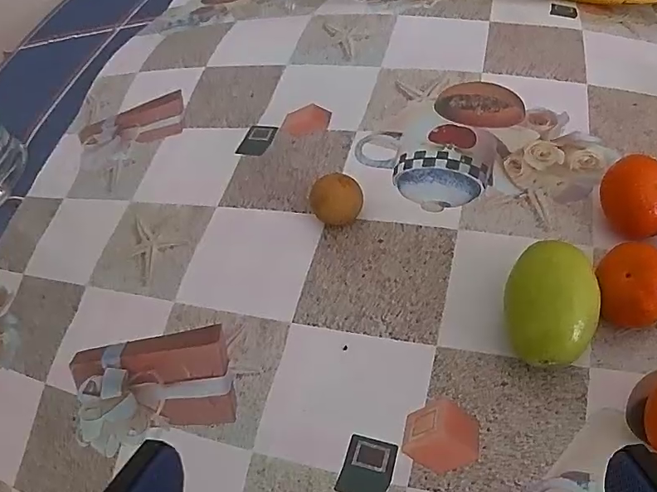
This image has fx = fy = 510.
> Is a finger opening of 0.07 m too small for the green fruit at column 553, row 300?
no
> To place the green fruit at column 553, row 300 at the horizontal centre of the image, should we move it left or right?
left
